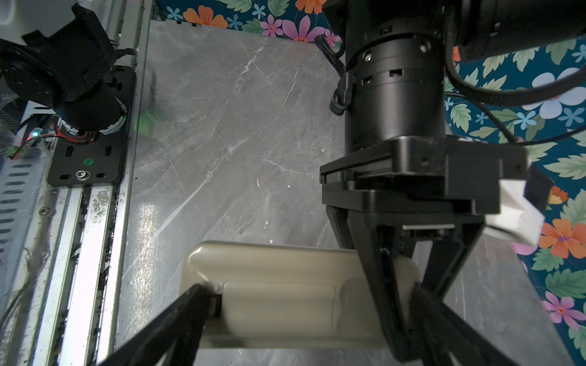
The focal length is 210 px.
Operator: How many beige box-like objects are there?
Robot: One
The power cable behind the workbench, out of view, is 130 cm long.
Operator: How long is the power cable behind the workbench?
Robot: The power cable behind the workbench is 130 cm long.
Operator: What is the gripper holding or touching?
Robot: A shiny beige, box-like object
Operator: What is the true 3D distance from the spot at x=163, y=192 to the spot seen at x=269, y=269? In millimeters, please.
Robot: 269
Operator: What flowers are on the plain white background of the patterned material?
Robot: The background isn't white; it's dark blue-green, with orange, pink and pale flowers.
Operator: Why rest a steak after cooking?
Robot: Resting helps the steak keep more of its juices when it is cut.
